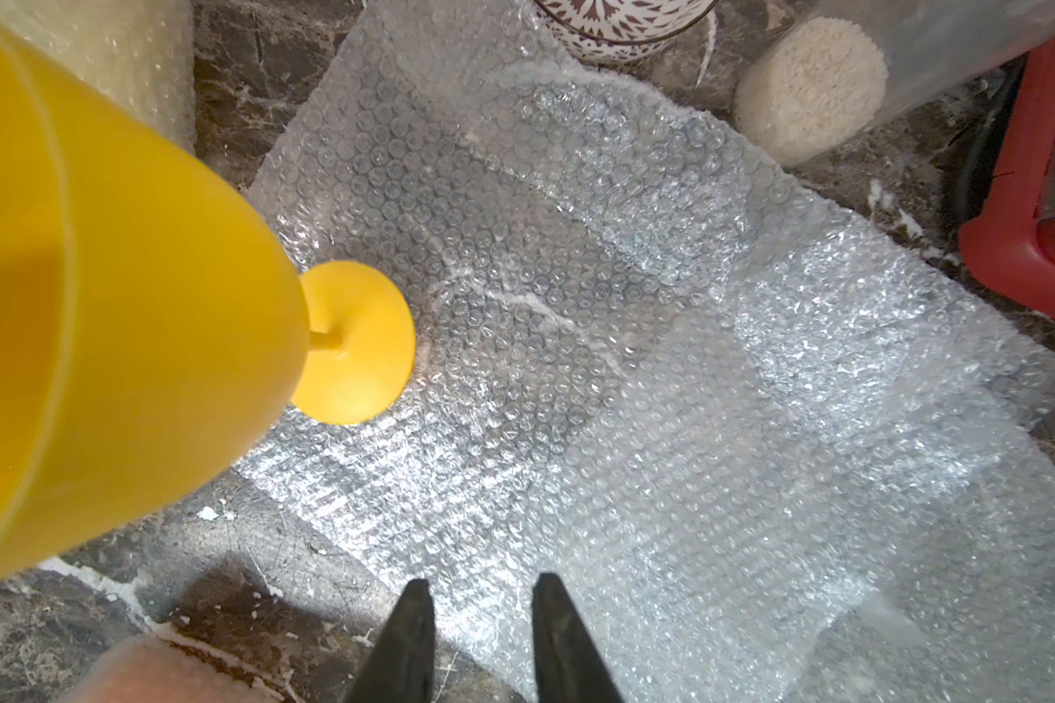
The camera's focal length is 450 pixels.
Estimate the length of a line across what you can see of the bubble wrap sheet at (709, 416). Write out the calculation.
Physical span ≈ 30.4 cm
Edges: (515, 685), (856, 215)
Span in the image = √((856 - 515)² + (685 - 215)²) = 581 px
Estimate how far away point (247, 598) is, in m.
0.258
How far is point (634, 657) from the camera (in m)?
0.260
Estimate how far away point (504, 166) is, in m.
0.262
